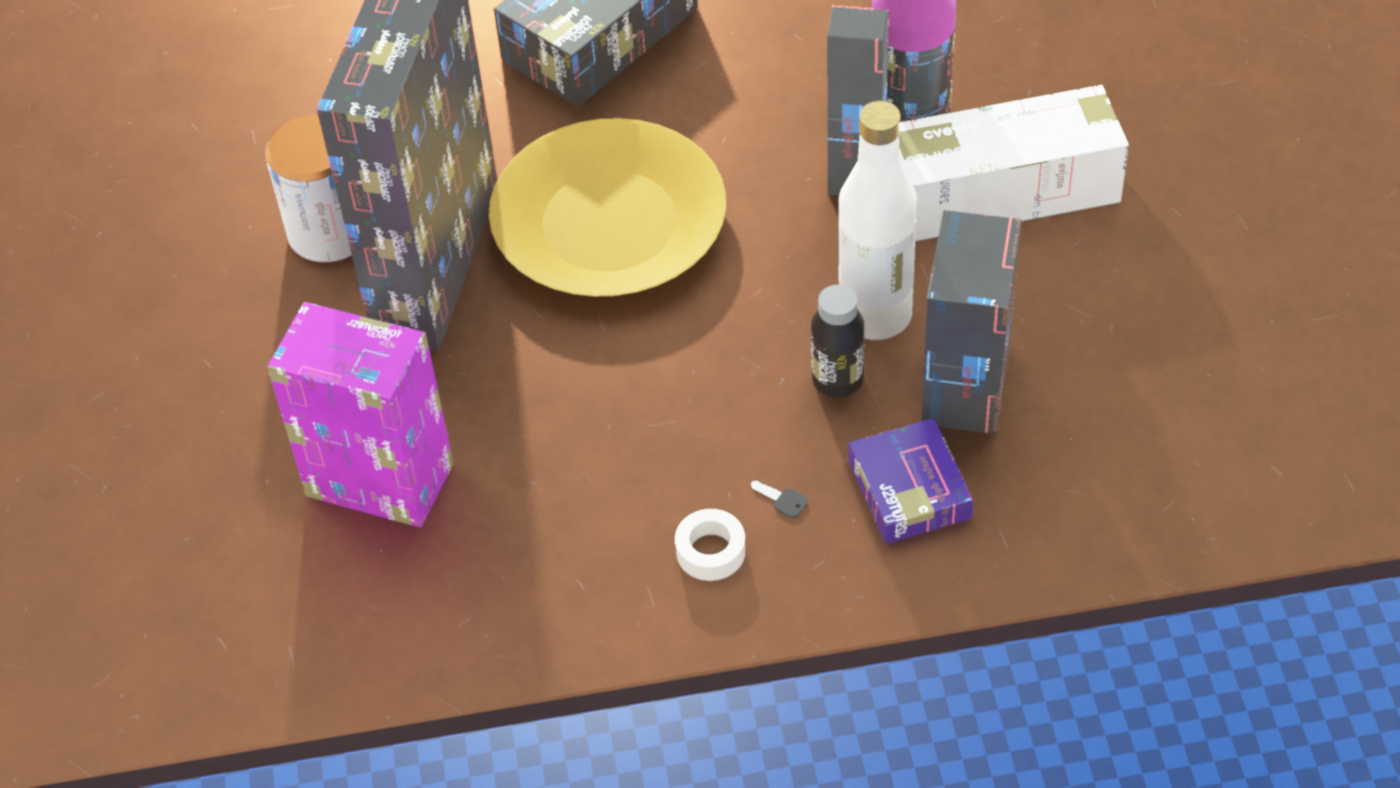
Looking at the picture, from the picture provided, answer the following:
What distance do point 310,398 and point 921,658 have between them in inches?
47.35

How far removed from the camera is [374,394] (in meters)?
1.753

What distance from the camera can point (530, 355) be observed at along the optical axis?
6.502ft

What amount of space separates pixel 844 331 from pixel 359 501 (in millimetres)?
400

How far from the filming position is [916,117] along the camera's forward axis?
2.066 m

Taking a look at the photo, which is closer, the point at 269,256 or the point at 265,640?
the point at 265,640

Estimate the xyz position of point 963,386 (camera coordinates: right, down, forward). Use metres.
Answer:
(0.204, -0.006, 1.872)

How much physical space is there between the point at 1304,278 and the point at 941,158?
1.035 feet

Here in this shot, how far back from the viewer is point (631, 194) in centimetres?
208.0

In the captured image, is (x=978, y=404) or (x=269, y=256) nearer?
(x=978, y=404)

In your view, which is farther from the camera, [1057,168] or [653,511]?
[1057,168]

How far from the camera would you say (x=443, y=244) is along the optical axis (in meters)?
1.956

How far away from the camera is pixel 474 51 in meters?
1.961

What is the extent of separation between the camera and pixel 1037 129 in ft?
6.604

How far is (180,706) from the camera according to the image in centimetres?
179.4

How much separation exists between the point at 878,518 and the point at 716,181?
14.41 inches

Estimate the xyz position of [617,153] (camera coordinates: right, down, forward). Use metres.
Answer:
(-0.072, -0.209, 2.102)
